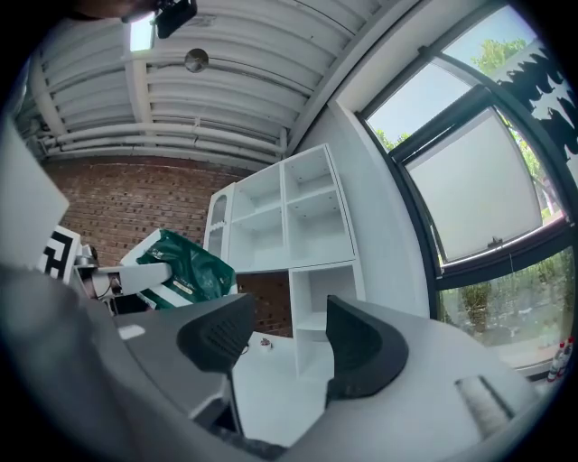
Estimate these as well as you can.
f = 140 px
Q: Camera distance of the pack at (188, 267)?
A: 6 inches
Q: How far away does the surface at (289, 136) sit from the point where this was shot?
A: 58 inches
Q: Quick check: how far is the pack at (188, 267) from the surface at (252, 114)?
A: 69 inches
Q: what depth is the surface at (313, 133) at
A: 48 inches
